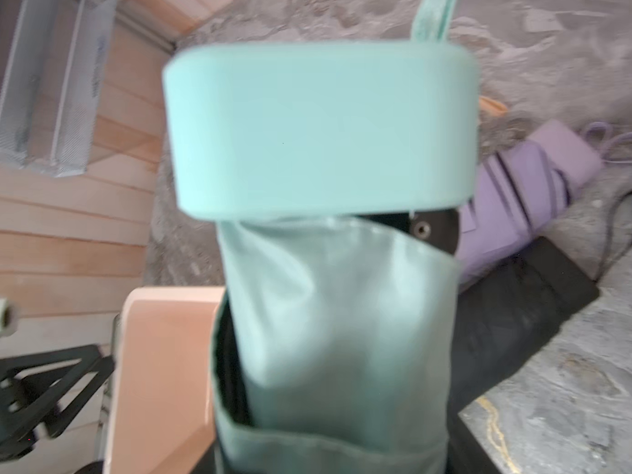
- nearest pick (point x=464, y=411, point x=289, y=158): point x=289, y=158
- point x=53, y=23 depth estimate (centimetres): 59
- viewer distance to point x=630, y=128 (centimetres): 21
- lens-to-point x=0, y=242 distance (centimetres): 60
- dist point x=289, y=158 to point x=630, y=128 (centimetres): 30
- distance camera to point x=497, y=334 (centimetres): 23
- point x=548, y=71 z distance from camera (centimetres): 25
